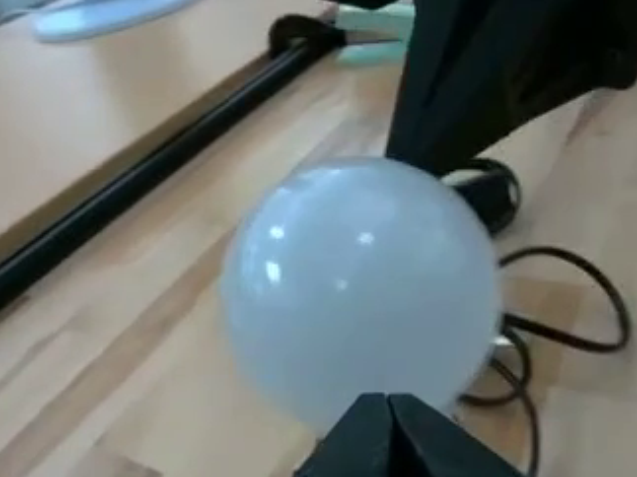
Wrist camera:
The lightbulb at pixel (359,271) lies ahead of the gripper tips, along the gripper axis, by 0.8 centimeters.
